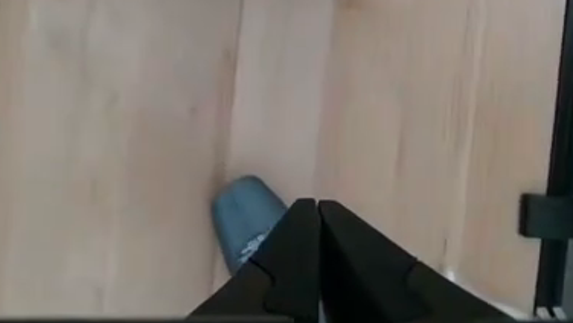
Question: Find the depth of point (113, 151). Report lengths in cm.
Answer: Approx. 21.9cm

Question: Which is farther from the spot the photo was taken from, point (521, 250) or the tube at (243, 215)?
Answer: Point (521, 250)

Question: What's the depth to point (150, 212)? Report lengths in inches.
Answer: Approx. 8.9in

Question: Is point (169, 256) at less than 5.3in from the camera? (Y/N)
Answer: N

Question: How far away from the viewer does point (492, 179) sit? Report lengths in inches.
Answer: Approx. 11.3in

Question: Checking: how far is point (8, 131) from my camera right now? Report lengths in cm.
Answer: Approx. 20.5cm

